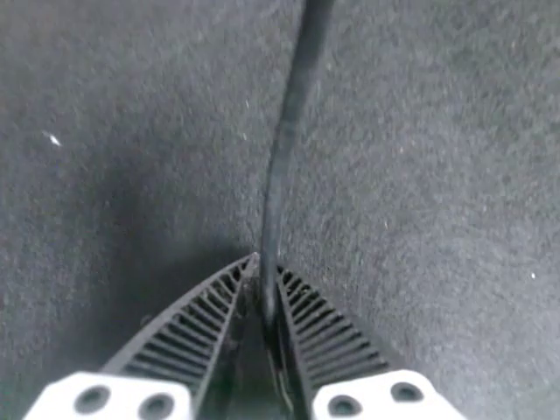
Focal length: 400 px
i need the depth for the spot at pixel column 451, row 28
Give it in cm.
about 15.8 cm
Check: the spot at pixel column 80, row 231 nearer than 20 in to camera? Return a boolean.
true
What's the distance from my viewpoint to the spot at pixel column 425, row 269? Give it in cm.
about 14.3 cm
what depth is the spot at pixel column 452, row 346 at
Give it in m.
about 0.136 m
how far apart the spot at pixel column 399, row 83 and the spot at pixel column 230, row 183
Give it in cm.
about 7.9 cm
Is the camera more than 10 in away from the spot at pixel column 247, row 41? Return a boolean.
false
